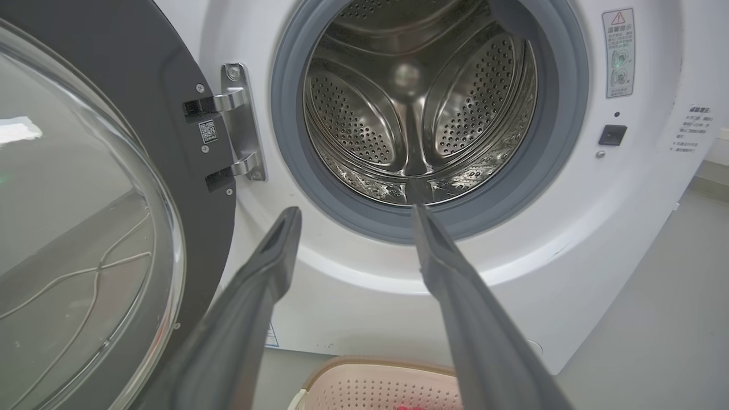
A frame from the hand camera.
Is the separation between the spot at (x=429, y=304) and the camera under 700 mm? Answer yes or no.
Yes
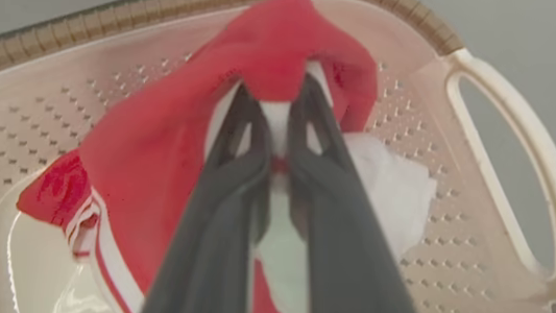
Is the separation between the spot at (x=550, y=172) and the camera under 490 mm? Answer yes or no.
Yes
